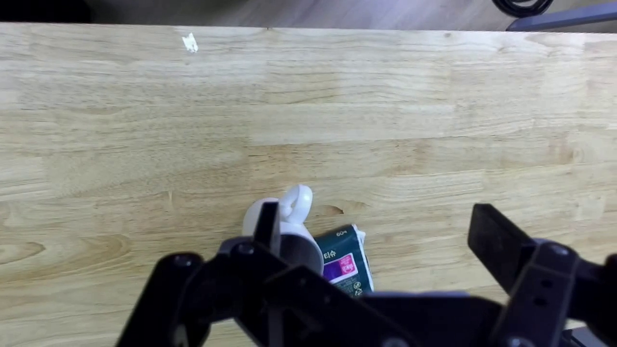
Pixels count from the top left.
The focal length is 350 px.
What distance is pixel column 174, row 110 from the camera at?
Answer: About 414 millimetres
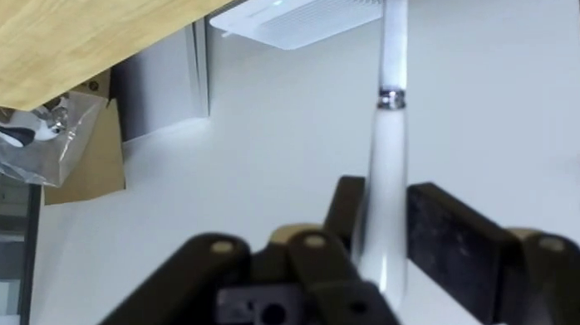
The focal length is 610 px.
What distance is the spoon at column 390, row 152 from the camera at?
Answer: About 162 millimetres
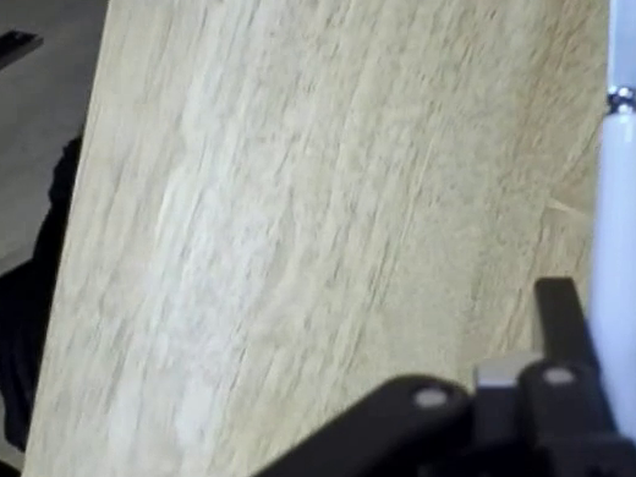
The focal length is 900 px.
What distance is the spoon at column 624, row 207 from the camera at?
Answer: About 156 millimetres
